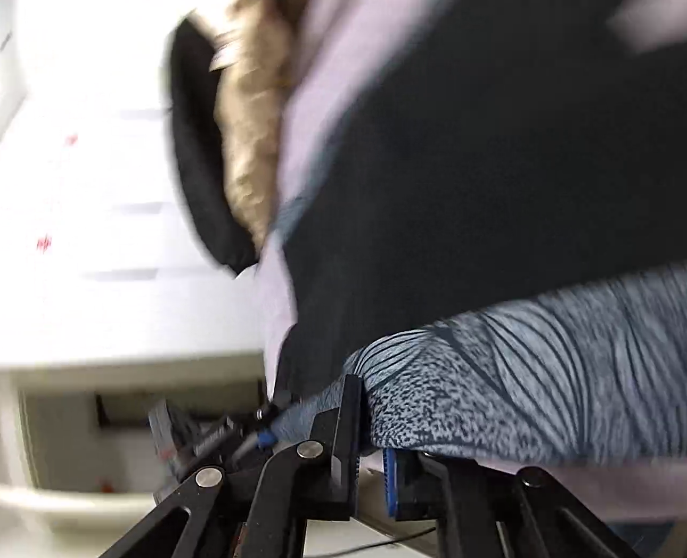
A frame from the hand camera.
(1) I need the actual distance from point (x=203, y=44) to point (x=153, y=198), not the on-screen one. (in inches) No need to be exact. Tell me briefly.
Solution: Just about 49 inches.
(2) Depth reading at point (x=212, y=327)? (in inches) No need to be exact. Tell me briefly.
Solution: Approximately 54 inches.
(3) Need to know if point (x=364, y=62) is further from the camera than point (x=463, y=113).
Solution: Yes.
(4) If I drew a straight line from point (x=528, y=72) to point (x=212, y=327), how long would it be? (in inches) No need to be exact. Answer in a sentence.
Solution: I get 57 inches.
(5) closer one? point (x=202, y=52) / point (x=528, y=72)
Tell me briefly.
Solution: point (x=528, y=72)
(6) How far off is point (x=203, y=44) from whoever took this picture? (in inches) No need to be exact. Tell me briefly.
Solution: Somewhere near 17 inches.
